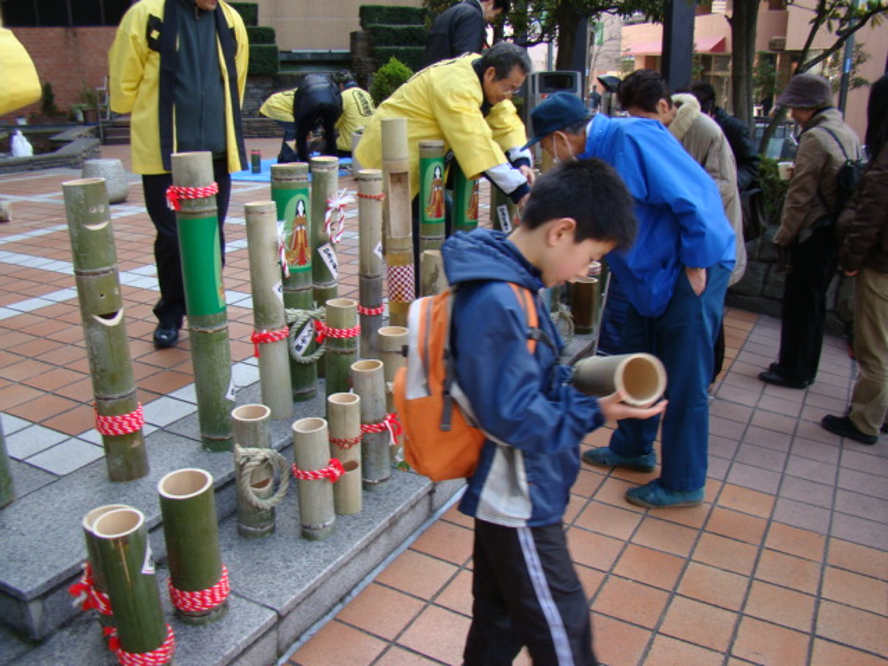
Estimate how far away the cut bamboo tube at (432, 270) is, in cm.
346.1
